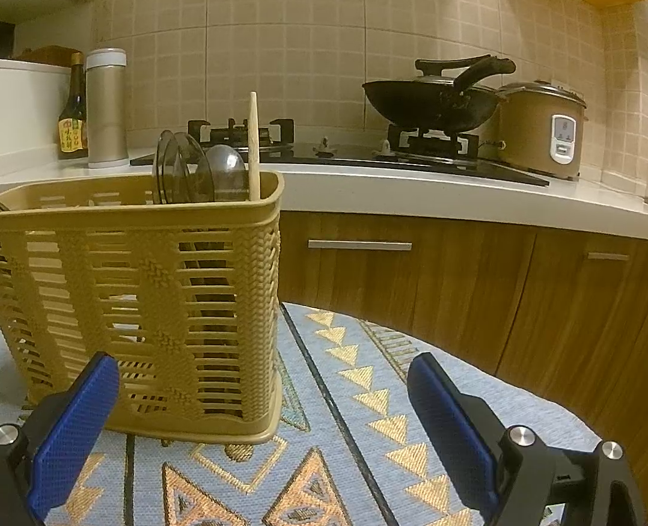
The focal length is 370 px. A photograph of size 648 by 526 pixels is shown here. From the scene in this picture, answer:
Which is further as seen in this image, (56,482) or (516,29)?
(516,29)

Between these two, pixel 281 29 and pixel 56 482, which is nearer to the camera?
pixel 56 482

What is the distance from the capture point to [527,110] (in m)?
0.794

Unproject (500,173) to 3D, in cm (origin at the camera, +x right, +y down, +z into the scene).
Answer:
(32.3, -15.7, 60.1)

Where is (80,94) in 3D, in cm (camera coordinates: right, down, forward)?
(-57.0, -41.5, 68.2)

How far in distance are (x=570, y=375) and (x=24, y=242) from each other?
0.917 meters

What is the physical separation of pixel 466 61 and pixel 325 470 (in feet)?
2.719

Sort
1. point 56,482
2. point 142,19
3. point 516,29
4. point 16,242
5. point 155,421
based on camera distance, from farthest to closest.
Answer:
point 516,29, point 142,19, point 155,421, point 16,242, point 56,482

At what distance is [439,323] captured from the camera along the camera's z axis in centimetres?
57.0

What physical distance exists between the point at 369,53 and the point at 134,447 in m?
1.051

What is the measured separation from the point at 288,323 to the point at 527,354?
21.12 inches

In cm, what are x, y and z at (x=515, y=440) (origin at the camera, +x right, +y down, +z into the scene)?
(4.4, 3.8, 6.7)

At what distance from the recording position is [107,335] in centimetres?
16.2

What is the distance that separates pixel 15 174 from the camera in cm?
50.6

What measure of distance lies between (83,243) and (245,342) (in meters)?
0.090

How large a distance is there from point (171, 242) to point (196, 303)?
31mm

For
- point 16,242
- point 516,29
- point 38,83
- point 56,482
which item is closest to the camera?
point 56,482

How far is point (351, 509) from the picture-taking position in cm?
16.3

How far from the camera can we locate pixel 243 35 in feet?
2.870

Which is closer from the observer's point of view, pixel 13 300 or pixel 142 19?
pixel 13 300

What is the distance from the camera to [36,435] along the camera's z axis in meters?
0.056

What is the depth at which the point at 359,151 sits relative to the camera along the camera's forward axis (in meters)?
0.729

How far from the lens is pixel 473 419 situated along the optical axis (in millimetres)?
78
